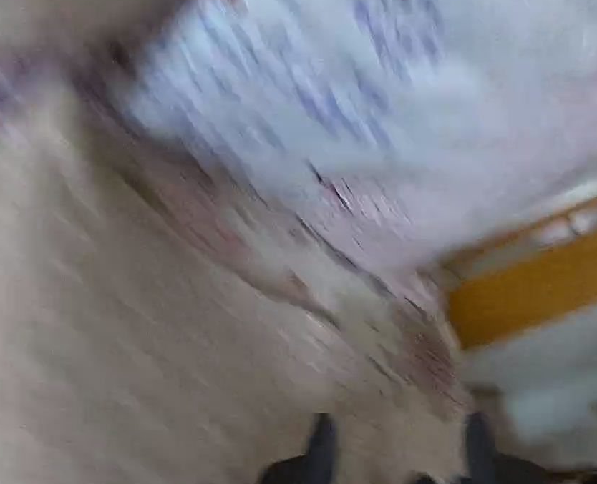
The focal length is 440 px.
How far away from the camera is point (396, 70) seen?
24.1 centimetres

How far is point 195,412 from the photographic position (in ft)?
0.68

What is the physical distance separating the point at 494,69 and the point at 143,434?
0.29 meters

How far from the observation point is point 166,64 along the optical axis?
0.21 m

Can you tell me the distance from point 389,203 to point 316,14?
0.17 metres

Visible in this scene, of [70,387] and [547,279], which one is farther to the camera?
[547,279]

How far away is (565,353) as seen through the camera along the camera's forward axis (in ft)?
8.92

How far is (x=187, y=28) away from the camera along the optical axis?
0.20 m

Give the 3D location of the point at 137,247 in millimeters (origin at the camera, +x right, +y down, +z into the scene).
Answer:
(-86, 0, 223)

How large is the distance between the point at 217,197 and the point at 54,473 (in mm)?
208

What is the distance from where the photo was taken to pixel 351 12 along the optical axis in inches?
8.32

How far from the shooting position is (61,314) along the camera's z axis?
174mm

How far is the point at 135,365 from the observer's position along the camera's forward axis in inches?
7.61

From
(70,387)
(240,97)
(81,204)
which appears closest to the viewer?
(70,387)

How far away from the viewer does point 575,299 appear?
1421mm

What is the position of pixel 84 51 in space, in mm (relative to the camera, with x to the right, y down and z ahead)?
(-111, -97, 187)

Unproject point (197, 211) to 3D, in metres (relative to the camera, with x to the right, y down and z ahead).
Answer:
(-0.066, -0.021, 0.280)

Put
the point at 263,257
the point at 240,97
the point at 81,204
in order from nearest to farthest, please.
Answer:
the point at 81,204
the point at 240,97
the point at 263,257

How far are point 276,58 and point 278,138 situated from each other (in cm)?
5.4

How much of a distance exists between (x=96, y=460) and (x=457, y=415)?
1.608 ft

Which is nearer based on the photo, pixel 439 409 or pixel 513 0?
pixel 513 0

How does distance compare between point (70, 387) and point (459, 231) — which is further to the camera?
point (459, 231)

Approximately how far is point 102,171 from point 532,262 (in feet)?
5.57
